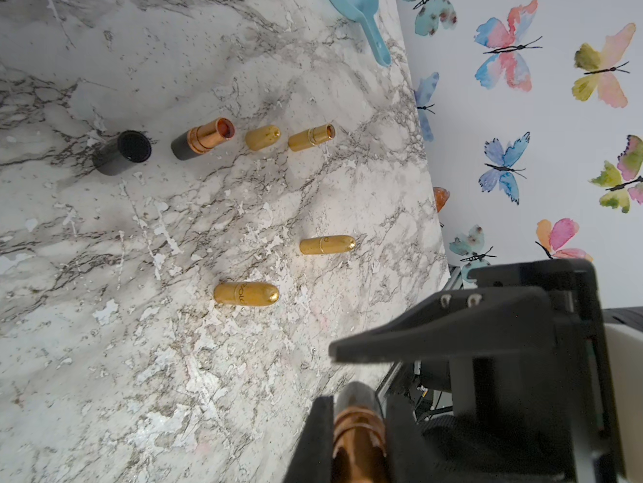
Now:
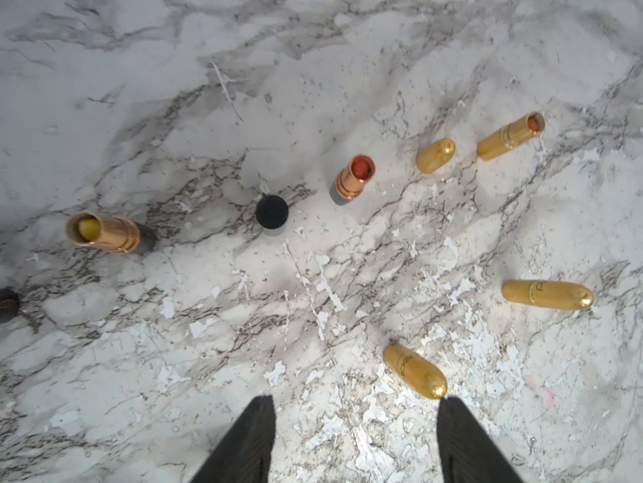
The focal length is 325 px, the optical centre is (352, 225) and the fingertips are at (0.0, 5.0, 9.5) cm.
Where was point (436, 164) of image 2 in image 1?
[262, 144]
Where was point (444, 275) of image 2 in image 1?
[263, 232]
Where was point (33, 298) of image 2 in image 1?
out of view
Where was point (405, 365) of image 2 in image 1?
[243, 289]
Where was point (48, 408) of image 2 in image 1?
out of view
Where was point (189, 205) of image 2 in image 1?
out of view
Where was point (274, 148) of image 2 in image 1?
[113, 88]
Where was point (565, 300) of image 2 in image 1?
[341, 246]
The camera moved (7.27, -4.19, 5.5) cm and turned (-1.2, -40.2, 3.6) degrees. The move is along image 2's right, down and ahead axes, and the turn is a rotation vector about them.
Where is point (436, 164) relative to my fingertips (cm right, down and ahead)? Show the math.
Same point in image 1: (262, 144)
Lens distortion: small
With the camera's turn undone = (262, 144) rotated by (1.2, 40.2, -3.6) degrees = (496, 130)
Disparity in x = 496 - 436 = 60 px
Pixels from centre = 496 - 352 = 144 px
Depth = (focal length * move right - pixels from centre * move ahead) / disparity = (325 * 7.27 - 144 * 5.5) / 60 = (2362.75 - 792) / 60 = 1570.75 / 60 = 26.2 cm
Right of the camera ~ 6.7 cm
Down from the camera ~ -4.6 cm
From the fingertips = (right, down, depth) - fingertips = (6.7, -4.6, 26.2) - (0.0, 5.0, 9.5) = (6.7, -9.6, 16.7) cm
Would the fingertips close on that exact spot? no
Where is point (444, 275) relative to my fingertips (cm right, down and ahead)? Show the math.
Same point in image 1: (263, 232)
Lens distortion: small
With the camera's turn undone = (263, 232) rotated by (1.2, 40.2, -3.6) degrees = (503, 223)
Disparity in x = 503 - 444 = 59 px
Pixels from centre = 503 - 352 = 151 px
Depth = (focal length * move right - pixels from centre * move ahead) / disparity = (325 * 7.27 - 151 * 5.5) / 59 = (2362.75 - 830.5) / 59 = 1532.25 / 59 = 26.0 cm
Right of the camera ~ 7.3 cm
Down from the camera ~ 3.7 cm
From the fingertips = (right, down, depth) - fingertips = (7.3, 3.7, 26.0) - (0.0, 5.0, 9.5) = (7.3, -1.3, 16.5) cm
Would the fingertips close on that exact spot? no
